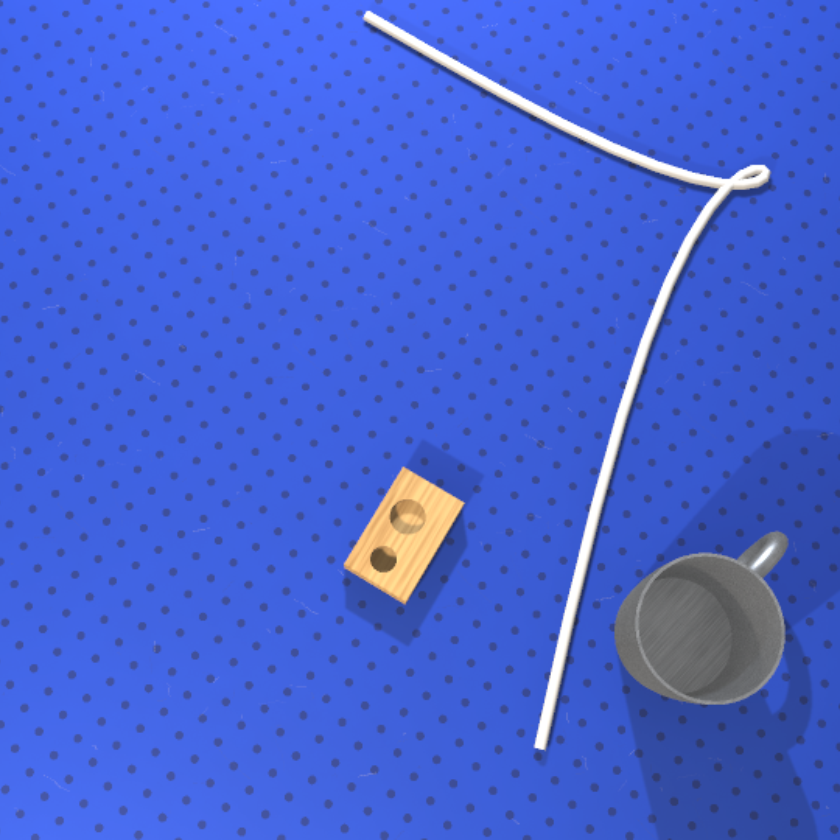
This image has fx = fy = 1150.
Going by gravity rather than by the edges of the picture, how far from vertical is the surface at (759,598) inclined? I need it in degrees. 2
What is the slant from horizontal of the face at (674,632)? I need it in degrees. 0
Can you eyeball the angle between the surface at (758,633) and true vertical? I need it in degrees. 3
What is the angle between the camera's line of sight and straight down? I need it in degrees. 14
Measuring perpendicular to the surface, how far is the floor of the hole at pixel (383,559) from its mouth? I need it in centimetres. 1
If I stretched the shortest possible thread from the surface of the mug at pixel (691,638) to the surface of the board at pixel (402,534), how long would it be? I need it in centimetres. 10
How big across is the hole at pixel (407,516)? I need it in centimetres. 2
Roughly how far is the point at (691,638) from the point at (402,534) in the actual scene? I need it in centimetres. 16
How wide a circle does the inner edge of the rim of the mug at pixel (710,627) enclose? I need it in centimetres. 7
